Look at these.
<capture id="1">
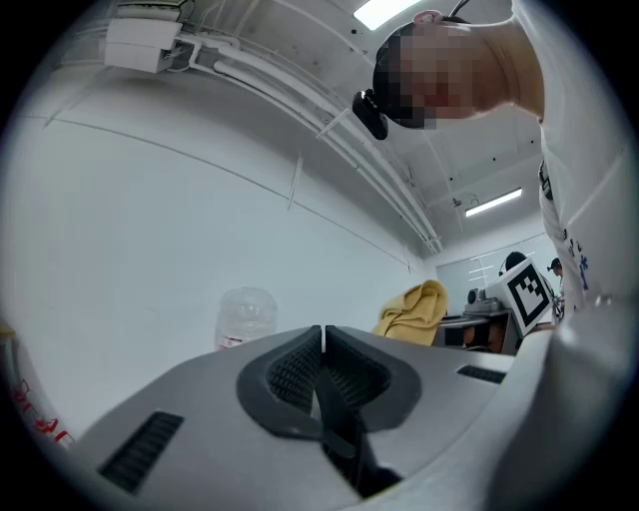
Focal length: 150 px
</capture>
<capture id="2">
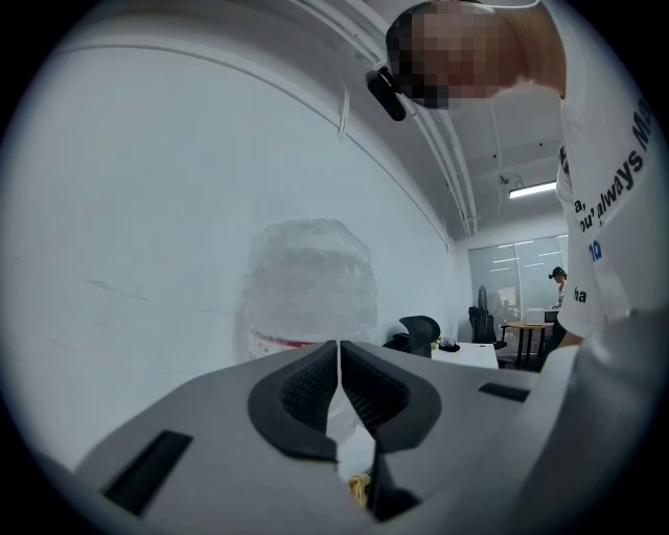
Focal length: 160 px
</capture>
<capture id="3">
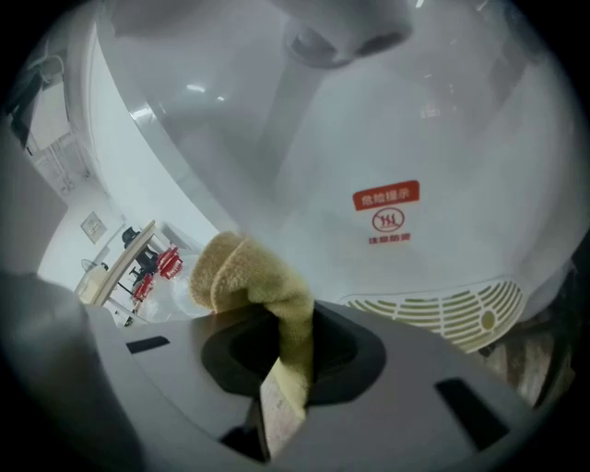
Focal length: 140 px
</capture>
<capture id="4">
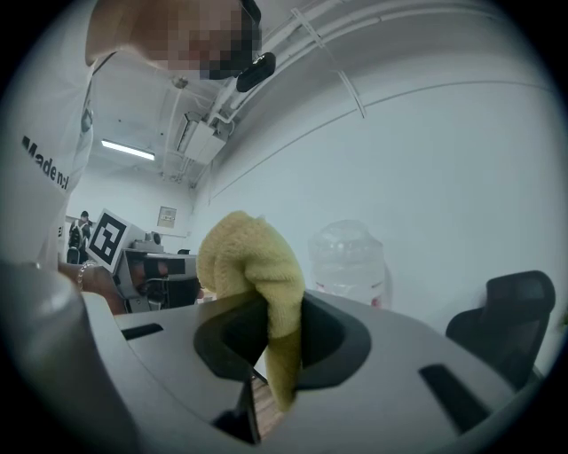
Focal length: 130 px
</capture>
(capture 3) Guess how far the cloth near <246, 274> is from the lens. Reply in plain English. Approximately 8.0 centimetres.
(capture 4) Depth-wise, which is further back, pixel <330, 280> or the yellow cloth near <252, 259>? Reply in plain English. The farther one is pixel <330, 280>.
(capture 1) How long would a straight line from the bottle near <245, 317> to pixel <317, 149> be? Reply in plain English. Roughly 189.2 centimetres in a straight line.
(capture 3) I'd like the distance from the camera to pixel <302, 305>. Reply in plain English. I'd say 8.4 centimetres.
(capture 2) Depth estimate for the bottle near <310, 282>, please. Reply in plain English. About 21.4 centimetres from the camera.
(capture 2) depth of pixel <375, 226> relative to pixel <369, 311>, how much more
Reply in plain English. 57.5 centimetres.
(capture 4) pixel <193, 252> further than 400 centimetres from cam No.
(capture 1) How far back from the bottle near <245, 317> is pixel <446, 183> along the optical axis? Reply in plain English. It's 185.0 centimetres deeper.
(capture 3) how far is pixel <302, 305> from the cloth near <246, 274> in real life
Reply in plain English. About 4.1 centimetres apart.
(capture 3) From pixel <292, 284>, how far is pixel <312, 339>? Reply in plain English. Roughly 4.6 centimetres.
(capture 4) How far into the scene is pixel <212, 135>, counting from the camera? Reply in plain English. The depth is 155.5 centimetres.
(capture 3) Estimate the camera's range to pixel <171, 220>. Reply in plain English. About 77.2 centimetres from the camera.
